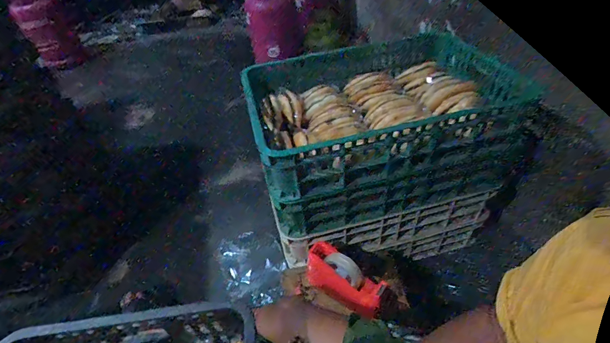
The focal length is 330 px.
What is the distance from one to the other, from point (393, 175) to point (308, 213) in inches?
8.42

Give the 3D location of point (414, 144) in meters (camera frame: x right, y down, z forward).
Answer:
(0.234, -0.058, 0.700)

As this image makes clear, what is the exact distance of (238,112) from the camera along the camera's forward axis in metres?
0.93

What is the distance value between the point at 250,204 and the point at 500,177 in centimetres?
72.1

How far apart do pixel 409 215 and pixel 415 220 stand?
1.32 inches

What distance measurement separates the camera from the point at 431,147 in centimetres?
72.0

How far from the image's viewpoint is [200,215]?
109.6cm

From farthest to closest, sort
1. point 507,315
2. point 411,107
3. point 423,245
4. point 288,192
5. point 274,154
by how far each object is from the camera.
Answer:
point 423,245
point 411,107
point 288,192
point 274,154
point 507,315

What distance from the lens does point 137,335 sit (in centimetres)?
57.3

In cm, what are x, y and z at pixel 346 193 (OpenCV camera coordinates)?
(9.4, 5.0, 74.4)

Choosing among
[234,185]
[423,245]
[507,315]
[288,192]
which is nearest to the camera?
[507,315]

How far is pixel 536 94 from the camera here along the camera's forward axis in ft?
2.11

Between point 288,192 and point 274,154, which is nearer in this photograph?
point 274,154

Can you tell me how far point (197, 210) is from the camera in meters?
1.09

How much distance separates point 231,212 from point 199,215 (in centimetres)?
11.2

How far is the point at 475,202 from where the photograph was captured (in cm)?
87.2

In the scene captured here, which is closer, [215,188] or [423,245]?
[423,245]

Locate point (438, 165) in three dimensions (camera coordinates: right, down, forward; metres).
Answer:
(0.311, -0.015, 0.762)

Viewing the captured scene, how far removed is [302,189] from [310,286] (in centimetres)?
26.7

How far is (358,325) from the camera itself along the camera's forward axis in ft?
1.98

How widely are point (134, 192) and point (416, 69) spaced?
950 mm

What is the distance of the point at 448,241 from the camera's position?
3.148ft

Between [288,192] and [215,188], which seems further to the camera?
[215,188]
